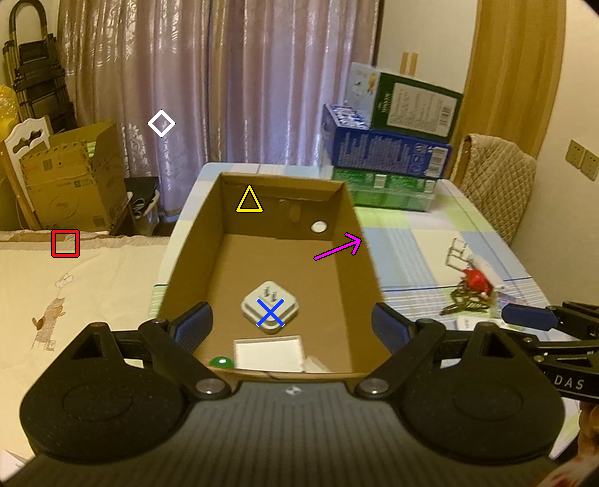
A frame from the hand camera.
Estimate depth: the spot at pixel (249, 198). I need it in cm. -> 47.8 cm
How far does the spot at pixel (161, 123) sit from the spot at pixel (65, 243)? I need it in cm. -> 90.9 cm
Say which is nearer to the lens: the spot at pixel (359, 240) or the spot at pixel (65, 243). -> the spot at pixel (359, 240)
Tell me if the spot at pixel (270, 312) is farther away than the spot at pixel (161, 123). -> no
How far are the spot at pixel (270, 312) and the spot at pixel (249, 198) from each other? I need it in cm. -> 20.7 cm
